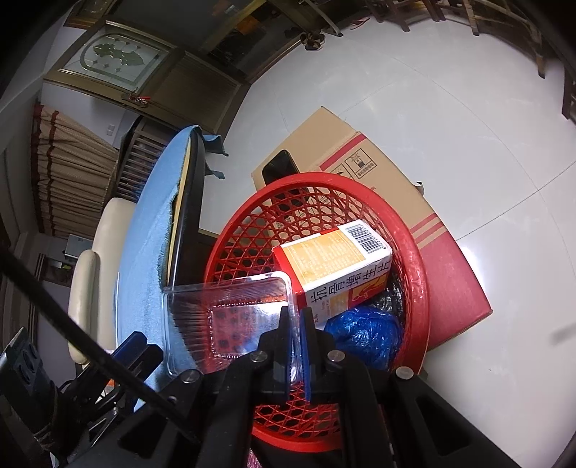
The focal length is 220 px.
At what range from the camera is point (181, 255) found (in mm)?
228

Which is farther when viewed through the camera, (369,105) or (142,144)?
(142,144)

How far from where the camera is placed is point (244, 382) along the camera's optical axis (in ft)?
0.210

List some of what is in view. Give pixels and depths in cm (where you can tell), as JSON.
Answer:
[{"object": "brown cardboard box", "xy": [378, 158], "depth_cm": 28.4}, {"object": "red basket", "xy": [413, 259], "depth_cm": 11.5}, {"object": "clear plastic tray", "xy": [230, 317]}, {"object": "printed carton", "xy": [334, 266], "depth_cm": 14.6}, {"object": "crumpled blue plastic bag", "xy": [364, 334], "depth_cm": 15.4}]

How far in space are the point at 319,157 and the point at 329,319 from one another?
0.945ft

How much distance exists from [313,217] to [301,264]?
0.324 ft

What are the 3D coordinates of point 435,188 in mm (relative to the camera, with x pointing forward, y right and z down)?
(574, 458, -208)

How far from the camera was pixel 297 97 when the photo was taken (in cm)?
124.0

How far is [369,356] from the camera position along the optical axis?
148 millimetres

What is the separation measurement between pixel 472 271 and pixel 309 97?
1.402 m

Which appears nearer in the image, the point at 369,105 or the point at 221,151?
the point at 221,151

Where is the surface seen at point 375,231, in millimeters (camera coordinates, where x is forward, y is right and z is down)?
(166, 66, -17)

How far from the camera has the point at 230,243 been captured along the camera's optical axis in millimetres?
256

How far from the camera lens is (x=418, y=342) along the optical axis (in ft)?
0.335

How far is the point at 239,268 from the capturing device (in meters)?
0.263

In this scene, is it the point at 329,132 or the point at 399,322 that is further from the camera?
the point at 329,132

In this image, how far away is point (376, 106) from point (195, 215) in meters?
0.970

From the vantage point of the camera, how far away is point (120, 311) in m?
0.556
